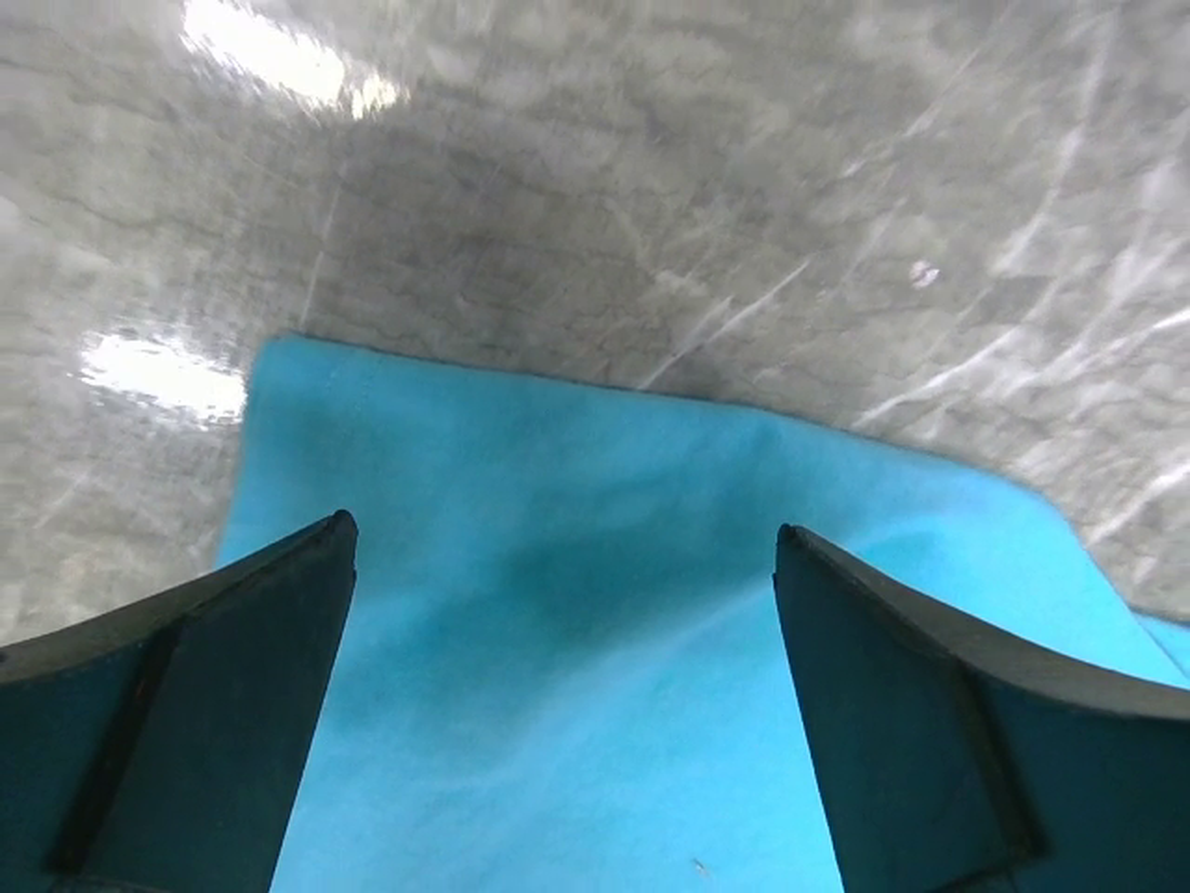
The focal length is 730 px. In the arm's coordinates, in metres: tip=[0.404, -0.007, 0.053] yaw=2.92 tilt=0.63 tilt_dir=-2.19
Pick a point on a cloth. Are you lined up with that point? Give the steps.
Cloth: at (614, 652)
Where the gripper would land if lowered vertically: (533, 483)
Offset right in the picture ~ 0.022 m
Offset up in the picture ~ -0.051 m
Picture right, in the arm's axes = (cos(yaw), sin(yaw)) = (cos(2.92), sin(2.92)) = (-0.976, 0.220)
Picture up, in the arm's axes = (-sin(yaw), cos(yaw)) = (-0.220, -0.976)
Move = offset right * picture right + offset up * picture up = 0.022 * (-0.976, 0.220) + (-0.051) * (-0.220, -0.976) = (-0.010, 0.055) m
New position = tip + move = (0.404, -0.007) + (-0.010, 0.055) = (0.394, 0.048) m
Distance to move = sqrt((-0.010)**2 + 0.055**2) = 0.056 m
Lined up (within 0.02 m)? 0.056 >= 0.02, so no
